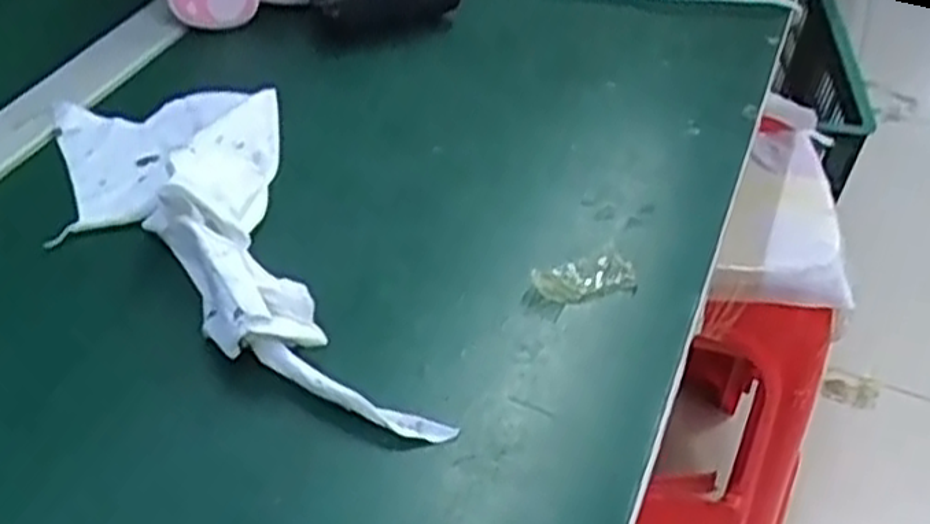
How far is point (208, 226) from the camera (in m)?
0.507
